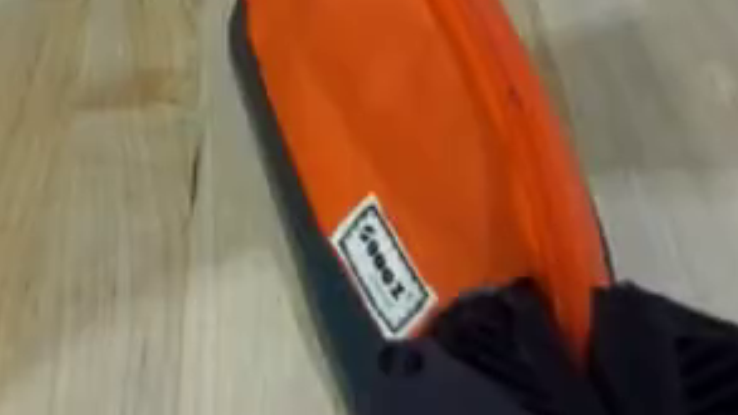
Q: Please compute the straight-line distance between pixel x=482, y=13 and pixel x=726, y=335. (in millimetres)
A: 87
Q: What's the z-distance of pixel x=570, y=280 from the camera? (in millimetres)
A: 185
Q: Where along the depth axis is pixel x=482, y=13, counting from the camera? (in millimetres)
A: 208
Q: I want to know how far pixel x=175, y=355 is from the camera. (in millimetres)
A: 270
